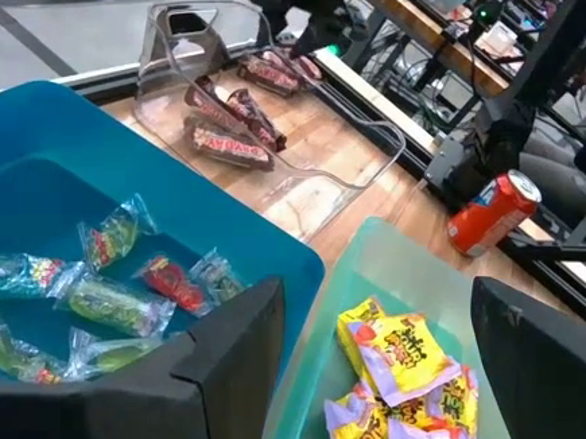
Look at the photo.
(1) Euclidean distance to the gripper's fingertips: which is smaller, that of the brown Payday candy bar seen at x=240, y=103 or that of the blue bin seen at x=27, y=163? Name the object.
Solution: The blue bin
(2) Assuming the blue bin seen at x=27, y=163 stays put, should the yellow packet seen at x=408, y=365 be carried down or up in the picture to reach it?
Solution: Up
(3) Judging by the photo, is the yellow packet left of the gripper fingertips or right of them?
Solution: Right
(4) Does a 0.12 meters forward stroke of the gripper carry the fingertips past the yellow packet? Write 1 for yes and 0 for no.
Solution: 0
